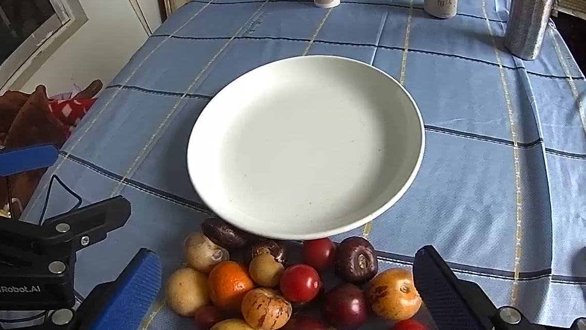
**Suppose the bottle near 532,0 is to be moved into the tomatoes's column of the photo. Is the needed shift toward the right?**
No

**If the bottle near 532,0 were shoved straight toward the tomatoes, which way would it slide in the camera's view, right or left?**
Left

